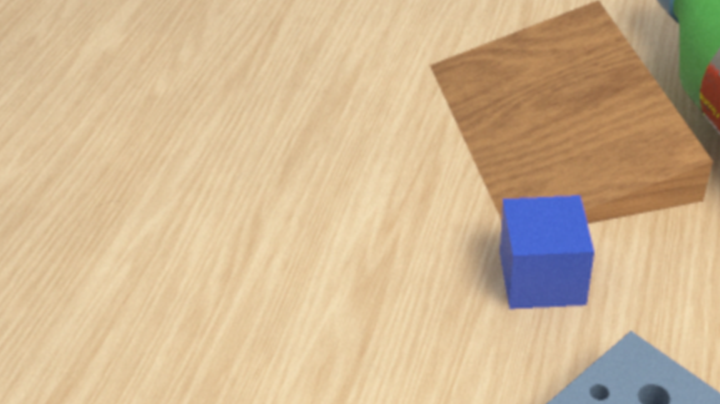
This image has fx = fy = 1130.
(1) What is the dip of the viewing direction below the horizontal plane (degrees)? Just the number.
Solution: 44
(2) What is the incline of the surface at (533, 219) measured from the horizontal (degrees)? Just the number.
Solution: 0
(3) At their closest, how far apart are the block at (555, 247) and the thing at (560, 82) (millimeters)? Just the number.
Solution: 7
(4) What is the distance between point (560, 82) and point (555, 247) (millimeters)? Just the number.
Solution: 113
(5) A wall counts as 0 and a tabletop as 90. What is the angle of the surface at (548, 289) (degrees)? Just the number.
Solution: 0
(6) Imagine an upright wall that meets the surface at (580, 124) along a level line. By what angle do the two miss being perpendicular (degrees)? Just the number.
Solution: 15
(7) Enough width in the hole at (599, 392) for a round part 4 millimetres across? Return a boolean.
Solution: True
